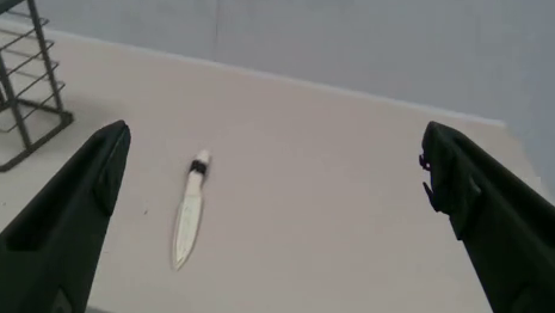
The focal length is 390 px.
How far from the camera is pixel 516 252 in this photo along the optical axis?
8.3 cm

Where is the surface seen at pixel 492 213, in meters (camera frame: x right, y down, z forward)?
(0.049, 0.013, 0.092)

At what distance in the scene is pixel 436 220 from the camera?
0.505 meters

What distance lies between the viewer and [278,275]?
1.339 ft

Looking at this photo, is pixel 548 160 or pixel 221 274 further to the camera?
pixel 548 160

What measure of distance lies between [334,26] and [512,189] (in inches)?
28.74

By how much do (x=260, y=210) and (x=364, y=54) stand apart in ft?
1.540

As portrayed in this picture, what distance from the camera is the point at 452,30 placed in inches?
29.35

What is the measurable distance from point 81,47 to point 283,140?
1.467ft

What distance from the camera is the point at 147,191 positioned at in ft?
1.521

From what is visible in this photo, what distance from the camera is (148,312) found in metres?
0.355

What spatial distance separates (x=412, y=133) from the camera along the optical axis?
2.133 feet

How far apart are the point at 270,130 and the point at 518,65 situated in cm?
52.3

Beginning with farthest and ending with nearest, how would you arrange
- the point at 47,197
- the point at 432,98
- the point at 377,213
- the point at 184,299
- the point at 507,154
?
the point at 432,98 → the point at 507,154 → the point at 377,213 → the point at 184,299 → the point at 47,197

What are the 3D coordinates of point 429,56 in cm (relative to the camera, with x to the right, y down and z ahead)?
(29.7, -19.8, 78.2)

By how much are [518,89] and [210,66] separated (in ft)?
2.004

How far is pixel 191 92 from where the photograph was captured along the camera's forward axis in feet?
2.110

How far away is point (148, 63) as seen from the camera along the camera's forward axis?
0.698 meters

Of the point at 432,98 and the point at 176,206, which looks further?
the point at 432,98

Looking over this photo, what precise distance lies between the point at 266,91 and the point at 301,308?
0.397 meters

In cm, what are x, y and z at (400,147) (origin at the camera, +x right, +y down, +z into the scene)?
(18.7, -1.4, 61.3)

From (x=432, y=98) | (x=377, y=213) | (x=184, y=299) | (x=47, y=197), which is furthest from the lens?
(x=432, y=98)

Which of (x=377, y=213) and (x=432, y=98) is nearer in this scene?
(x=377, y=213)
